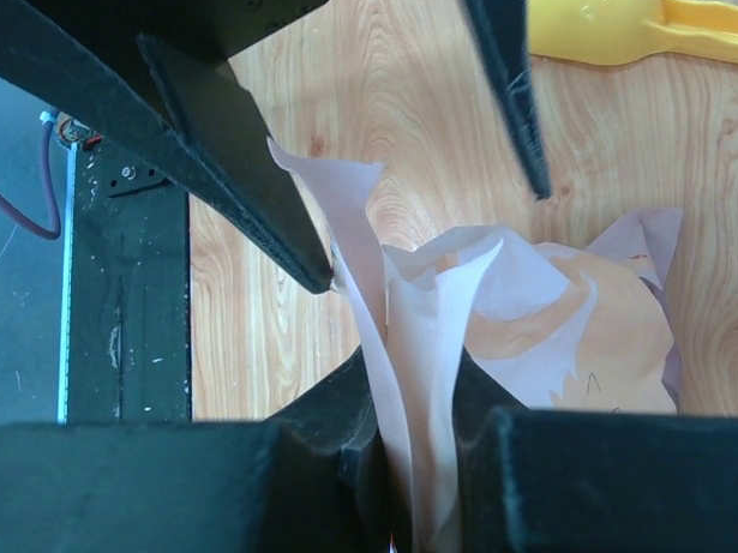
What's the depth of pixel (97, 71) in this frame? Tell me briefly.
It's about 4.1 inches away.

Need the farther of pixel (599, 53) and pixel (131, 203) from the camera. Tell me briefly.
Pixel (131, 203) is further away.

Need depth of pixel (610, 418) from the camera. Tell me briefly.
I'd estimate 1.3 inches.

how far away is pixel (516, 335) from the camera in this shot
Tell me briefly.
6.9 inches, roughly.

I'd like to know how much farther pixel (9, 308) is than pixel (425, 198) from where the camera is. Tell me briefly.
Estimated 5.6 inches.

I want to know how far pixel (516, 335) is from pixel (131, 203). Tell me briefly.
roughly 14.5 inches

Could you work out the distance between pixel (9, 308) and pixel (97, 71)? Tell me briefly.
Straight line: 18.2 inches.

